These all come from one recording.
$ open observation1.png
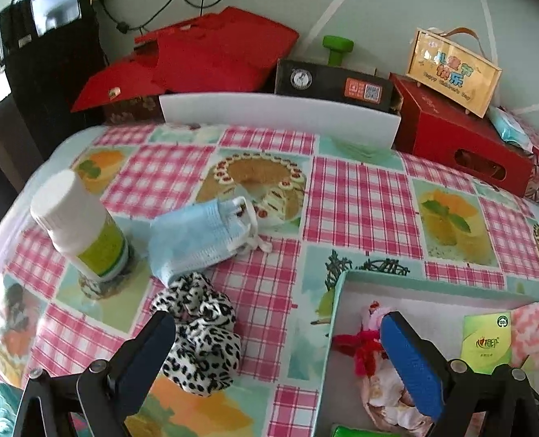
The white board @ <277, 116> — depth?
36.5cm
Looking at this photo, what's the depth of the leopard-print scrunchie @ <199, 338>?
13.4cm
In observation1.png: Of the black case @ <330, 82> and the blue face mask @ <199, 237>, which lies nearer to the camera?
the blue face mask
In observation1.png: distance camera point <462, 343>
13.7cm
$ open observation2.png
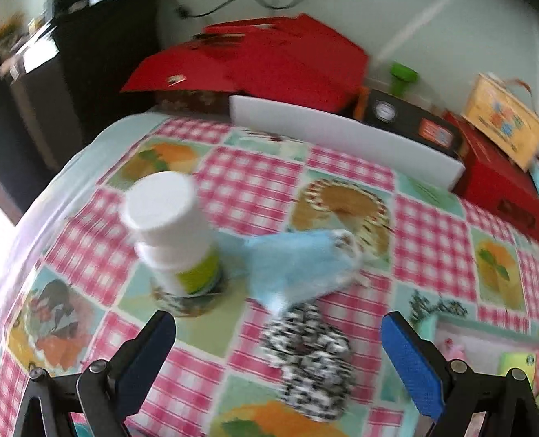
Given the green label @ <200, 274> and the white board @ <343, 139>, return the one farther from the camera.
the white board
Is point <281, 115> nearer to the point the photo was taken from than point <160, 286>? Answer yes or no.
no
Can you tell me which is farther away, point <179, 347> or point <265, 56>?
point <265, 56>
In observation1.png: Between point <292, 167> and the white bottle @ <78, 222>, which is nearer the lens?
the white bottle @ <78, 222>
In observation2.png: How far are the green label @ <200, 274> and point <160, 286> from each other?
6.1cm
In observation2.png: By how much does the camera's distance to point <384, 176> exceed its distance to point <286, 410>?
16.6cm
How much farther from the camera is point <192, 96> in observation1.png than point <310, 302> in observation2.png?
18.1cm
